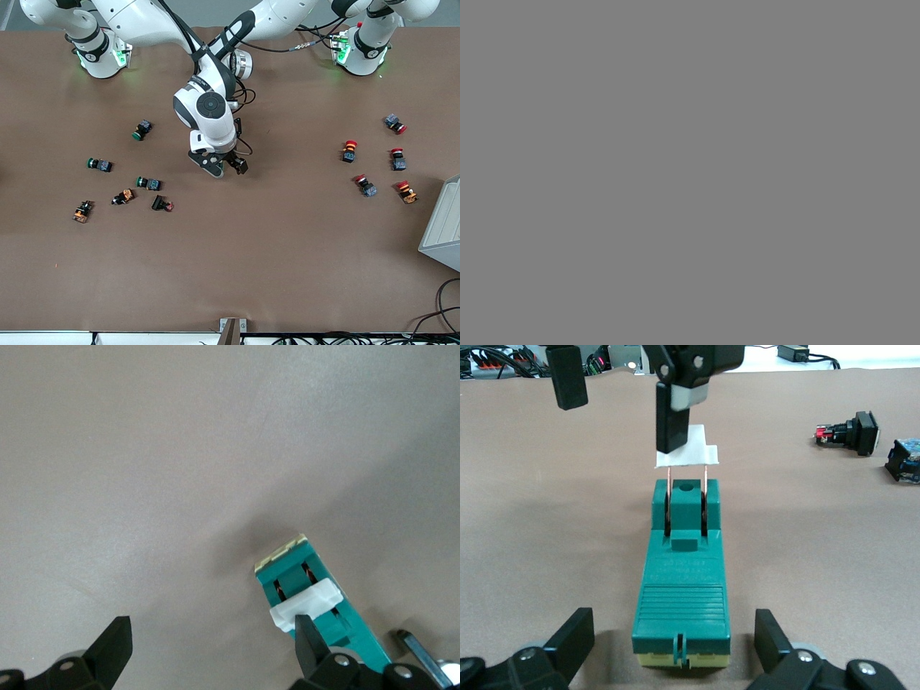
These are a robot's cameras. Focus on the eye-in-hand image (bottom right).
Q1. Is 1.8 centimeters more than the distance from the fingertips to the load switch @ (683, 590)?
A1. nope

